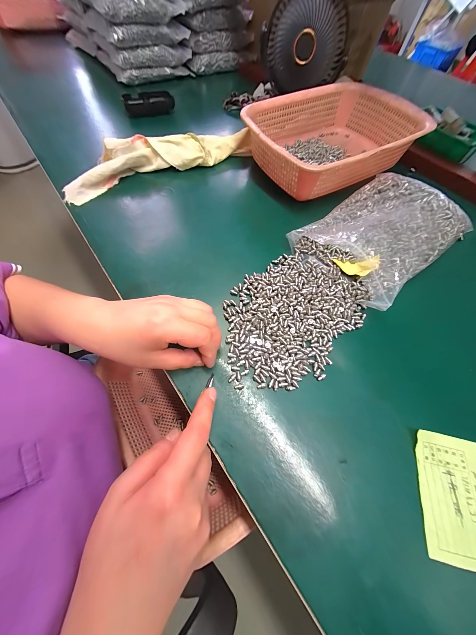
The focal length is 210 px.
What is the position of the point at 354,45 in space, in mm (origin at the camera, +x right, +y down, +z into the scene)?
(308, -717, 553)

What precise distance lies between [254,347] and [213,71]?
0.86 metres

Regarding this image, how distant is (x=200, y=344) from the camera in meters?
0.19

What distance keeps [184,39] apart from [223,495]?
1.04 meters

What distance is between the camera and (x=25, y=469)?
0.15 m

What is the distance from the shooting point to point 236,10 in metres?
0.57

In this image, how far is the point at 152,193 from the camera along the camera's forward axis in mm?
382

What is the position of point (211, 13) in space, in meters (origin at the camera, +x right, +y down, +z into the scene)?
(-0.069, -0.779, 0.536)

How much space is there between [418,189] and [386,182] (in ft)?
0.15

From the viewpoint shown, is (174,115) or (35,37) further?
(35,37)

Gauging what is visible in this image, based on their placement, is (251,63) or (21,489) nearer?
(21,489)

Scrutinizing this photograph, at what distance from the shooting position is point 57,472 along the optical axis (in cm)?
16.1

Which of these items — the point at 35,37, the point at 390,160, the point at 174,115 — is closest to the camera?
the point at 390,160

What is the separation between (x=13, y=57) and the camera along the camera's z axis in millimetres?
735

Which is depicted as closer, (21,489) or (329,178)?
(21,489)

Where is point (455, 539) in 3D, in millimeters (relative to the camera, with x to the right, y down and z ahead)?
(183, 187, 176)

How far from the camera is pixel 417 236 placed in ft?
1.00

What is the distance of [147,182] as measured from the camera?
392mm

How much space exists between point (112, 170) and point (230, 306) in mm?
317

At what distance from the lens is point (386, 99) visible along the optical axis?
1.305ft

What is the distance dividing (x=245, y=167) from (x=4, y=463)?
523 millimetres

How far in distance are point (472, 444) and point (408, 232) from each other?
0.892 feet

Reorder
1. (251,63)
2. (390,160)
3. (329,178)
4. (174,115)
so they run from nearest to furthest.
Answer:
(329,178) < (390,160) < (174,115) < (251,63)
